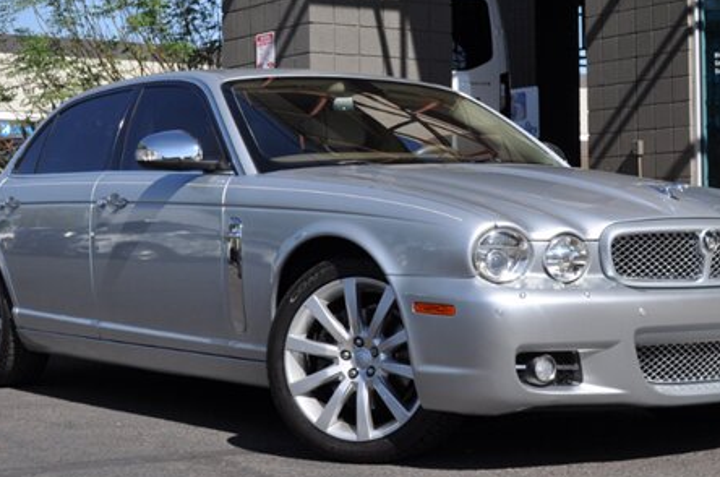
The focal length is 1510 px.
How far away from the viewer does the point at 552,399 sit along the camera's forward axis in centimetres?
531

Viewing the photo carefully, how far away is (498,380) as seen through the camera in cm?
523

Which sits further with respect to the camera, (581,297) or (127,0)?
(127,0)

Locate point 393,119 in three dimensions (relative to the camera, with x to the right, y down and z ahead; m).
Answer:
(0.15, -0.55, 6.97)

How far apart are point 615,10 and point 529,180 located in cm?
753

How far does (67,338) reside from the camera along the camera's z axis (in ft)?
24.3

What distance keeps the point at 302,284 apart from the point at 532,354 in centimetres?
104

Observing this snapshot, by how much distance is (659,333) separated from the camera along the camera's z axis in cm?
540

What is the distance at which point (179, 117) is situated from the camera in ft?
23.1

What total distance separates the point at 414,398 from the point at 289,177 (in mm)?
1169

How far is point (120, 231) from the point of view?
695 cm

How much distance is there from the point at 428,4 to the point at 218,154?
8229 mm

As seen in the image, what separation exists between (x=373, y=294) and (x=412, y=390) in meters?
0.40

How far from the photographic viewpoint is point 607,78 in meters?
13.3

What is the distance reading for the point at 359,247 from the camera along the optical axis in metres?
5.75

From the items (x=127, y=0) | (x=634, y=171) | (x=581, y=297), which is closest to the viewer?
(x=581, y=297)

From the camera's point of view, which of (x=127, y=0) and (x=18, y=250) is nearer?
(x=18, y=250)

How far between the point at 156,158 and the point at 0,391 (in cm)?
220

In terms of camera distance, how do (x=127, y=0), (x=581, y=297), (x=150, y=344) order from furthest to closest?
(x=127, y=0)
(x=150, y=344)
(x=581, y=297)

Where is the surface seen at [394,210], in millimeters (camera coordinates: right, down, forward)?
(129, -105, 5608)

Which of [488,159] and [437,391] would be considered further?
[488,159]

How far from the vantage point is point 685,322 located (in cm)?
543

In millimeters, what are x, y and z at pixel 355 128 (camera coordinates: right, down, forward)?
(-18, -490, 6756)
